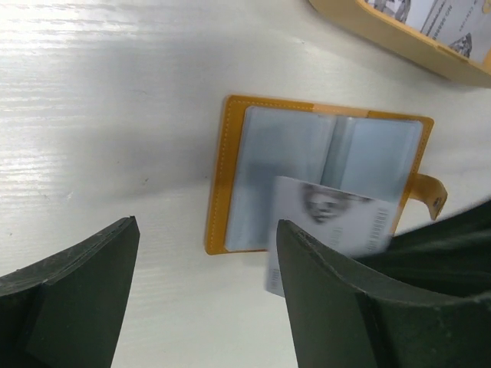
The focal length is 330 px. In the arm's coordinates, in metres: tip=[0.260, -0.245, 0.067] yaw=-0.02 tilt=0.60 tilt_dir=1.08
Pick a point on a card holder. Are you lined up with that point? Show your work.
Card holder: pixel (348, 149)
Spot straight below the gripper: (183, 182)
Error right in the image: about 0.116 m
Error up in the image: about 0.012 m
Image right, in the arm's axes = (cos(yaw), sin(yaw)) = (cos(-0.02), sin(-0.02)) = (1.000, -0.020)
Image up, in the arm's axes = (-sin(yaw), cos(yaw)) = (0.020, 1.000)
Move = error right * image right + error up * image up = 0.116 * (1.000, -0.020) + 0.012 * (0.020, 1.000) = (0.116, 0.010) m
New position = tip + move = (0.260, -0.245) + (0.116, 0.010) = (0.376, -0.235) m
Distance to move = sqrt(0.116^2 + 0.010^2) = 0.116 m
Lined up (within 0.02 m)? 0.116 >= 0.02, so no
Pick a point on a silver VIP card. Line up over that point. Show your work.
Silver VIP card: pixel (346, 218)
Spot straight below the gripper: (183, 182)
Error right in the image: about 0.064 m
Error up in the image: about -0.001 m
Image right, in the arm's axes = (cos(yaw), sin(yaw)) = (cos(-0.02), sin(-0.02)) = (1.000, -0.020)
Image up, in the arm's axes = (-sin(yaw), cos(yaw)) = (0.020, 1.000)
Move = error right * image right + error up * image up = 0.064 * (1.000, -0.020) + (-0.001) * (0.020, 1.000) = (0.064, -0.002) m
New position = tip + move = (0.260, -0.245) + (0.064, -0.002) = (0.324, -0.247) m
Distance to move = sqrt(0.064^2 + (-0.002)^2) = 0.064 m
Lined up already (within 0.02 m)? 0.064 >= 0.02, so no
